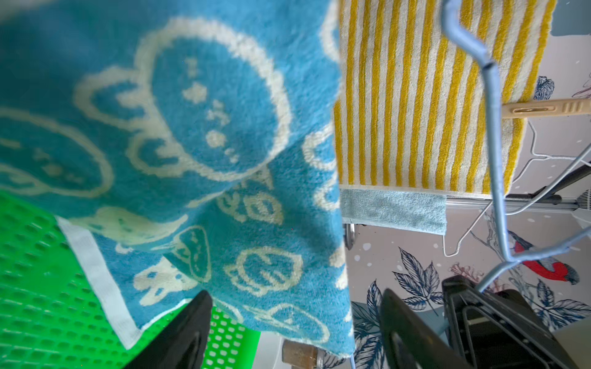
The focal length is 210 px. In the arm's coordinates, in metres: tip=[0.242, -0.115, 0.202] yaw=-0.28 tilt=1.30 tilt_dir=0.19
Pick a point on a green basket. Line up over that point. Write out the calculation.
Green basket: at (56, 331)
Spot straight below the gripper: (87, 260)
Gap right in the picture ≈ 0.002 m
Gap up in the picture ≈ -0.055 m
Picture right, in the arm's axes = (cos(yaw), sin(yaw)) = (cos(-0.28), sin(-0.28)) = (0.961, -0.276)
Picture up, in the arm's axes = (-sin(yaw), cos(yaw)) = (0.276, 0.961)
Move = gap right × picture right + gap up × picture up = 0.002 × (0.961, -0.276) + (-0.055) × (0.276, 0.961) = (-0.013, -0.053) m
Target = tip + move = (0.242, -0.115) + (-0.013, -0.053) = (0.229, -0.168) m
Distance to move = √((-0.013)² + (-0.053)²) = 0.055 m
Lined up before moving (within 0.02 m)? 0.055 ≥ 0.02, so no
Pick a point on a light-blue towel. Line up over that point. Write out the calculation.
Light-blue towel: at (167, 104)
Spot straight below the gripper: (87, 260)
Gap right in the picture ≈ -0.042 m (as if seen from straight overhead; perspective puts the point's pixel right of the landing spot)
Gap up in the picture ≈ 0.072 m
Picture right, in the arm's axes = (cos(yaw), sin(yaw)) = (cos(-0.28), sin(-0.28)) = (0.961, -0.276)
Picture up, in the arm's axes = (-sin(yaw), cos(yaw)) = (0.276, 0.961)
Move = gap right × picture right + gap up × picture up = -0.042 × (0.961, -0.276) + 0.072 × (0.276, 0.961) = (-0.020, 0.081) m
Target = tip + move = (0.242, -0.115) + (-0.020, 0.081) = (0.222, -0.034) m
Distance to move = √((-0.020)² + 0.081²) = 0.083 m
Lined up before moving (within 0.02 m)? 0.083 ≥ 0.02, so no
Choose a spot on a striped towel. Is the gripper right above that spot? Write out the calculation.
Striped towel: at (411, 137)
Spot straight below the gripper: (87, 260)
Gap right in the picture ≈ 0.197 m
Gap up in the picture ≈ 0.096 m
Picture right, in the arm's axes = (cos(yaw), sin(yaw)) = (cos(-0.28), sin(-0.28)) = (0.961, -0.276)
Picture up, in the arm's axes = (-sin(yaw), cos(yaw)) = (0.276, 0.961)
Move = gap right × picture right + gap up × picture up = 0.197 × (0.961, -0.276) + 0.096 × (0.276, 0.961) = (0.216, 0.038) m
Target = tip + move = (0.242, -0.115) + (0.216, 0.038) = (0.458, -0.077) m
Distance to move = √(0.216² + 0.038²) = 0.219 m
Lined up (within 0.02 m)? 0.219 ≥ 0.02, so no
